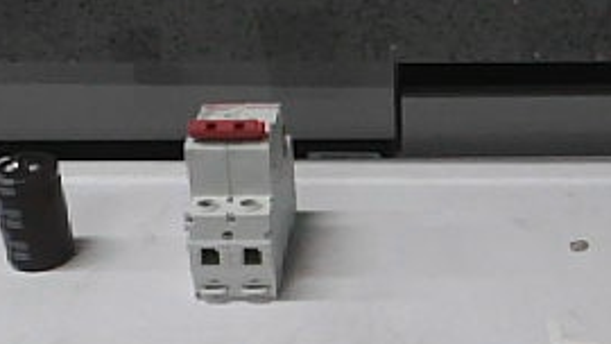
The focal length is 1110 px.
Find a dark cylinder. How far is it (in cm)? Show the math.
Position in the image: (23, 179)
Edges: (18, 152), (43, 270)
Apparent size = √((43 − 18)² + (270 − 152)²) = 121 px
True size ≈ 5.3 cm
Distance = focal length × true size ÷ apparent size = 1110 × 5.3 ÷ 121 = 48.6 cm
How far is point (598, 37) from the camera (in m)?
0.523
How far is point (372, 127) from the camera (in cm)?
57.8
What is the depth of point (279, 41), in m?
0.536
